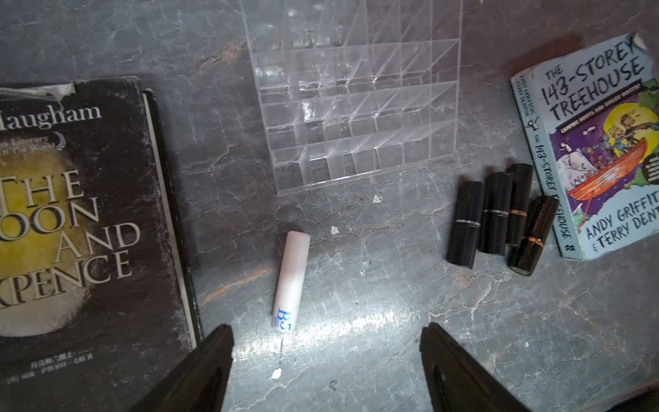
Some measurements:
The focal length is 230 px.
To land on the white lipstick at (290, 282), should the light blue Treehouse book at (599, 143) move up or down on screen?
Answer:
Down
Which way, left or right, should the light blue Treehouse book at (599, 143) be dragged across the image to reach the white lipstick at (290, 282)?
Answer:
Left
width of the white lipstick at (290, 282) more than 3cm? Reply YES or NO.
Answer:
NO
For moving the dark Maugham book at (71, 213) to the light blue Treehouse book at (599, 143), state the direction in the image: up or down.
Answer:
Up
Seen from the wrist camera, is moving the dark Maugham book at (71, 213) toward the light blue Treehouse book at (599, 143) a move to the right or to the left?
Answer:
Right
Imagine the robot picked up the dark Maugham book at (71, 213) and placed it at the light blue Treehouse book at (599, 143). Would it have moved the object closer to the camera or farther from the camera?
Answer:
Farther
